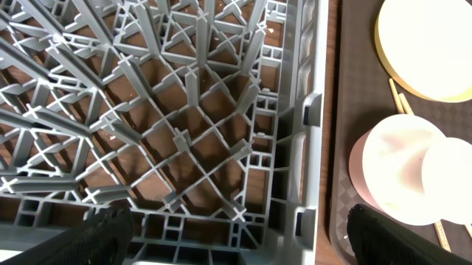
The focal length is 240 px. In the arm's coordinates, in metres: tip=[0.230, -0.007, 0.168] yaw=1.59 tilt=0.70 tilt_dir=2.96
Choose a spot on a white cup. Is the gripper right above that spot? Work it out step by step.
White cup: pixel (450, 180)
Where the gripper would land: (210, 197)
Offset right in the image ≈ 0.205 m
Offset up in the image ≈ 0.018 m
Image right, in the arm's axes = (cos(yaw), sin(yaw)) = (cos(1.59), sin(1.59)) = (-0.019, 1.000)
Image up, in the arm's axes = (-sin(yaw), cos(yaw)) = (-1.000, -0.019)
Move = offset right * image right + offset up * image up = 0.205 * (-0.019, 1.000) + 0.018 * (-1.000, -0.019) = (-0.022, 0.205) m
New position = tip + move = (0.230, -0.007) + (-0.022, 0.205) = (0.208, 0.198) m
Length of the move = sqrt((-0.022)^2 + 0.205^2) = 0.206 m
Lined up (within 0.02 m)? 0.206 >= 0.02, so no
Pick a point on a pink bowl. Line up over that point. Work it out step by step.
Pink bowl: pixel (387, 169)
Where the gripper would land: (210, 197)
Offset right in the image ≈ 0.172 m
Offset up in the image ≈ 0.030 m
Image right, in the arm's axes = (cos(yaw), sin(yaw)) = (cos(1.59), sin(1.59)) = (-0.019, 1.000)
Image up, in the arm's axes = (-sin(yaw), cos(yaw)) = (-1.000, -0.019)
Move = offset right * image right + offset up * image up = 0.172 * (-0.019, 1.000) + 0.030 * (-1.000, -0.019) = (-0.033, 0.171) m
New position = tip + move = (0.230, -0.007) + (-0.033, 0.171) = (0.197, 0.164) m
Length of the move = sqrt((-0.033)^2 + 0.171^2) = 0.174 m
Lined up before moving (within 0.02 m)? 0.174 >= 0.02, so no
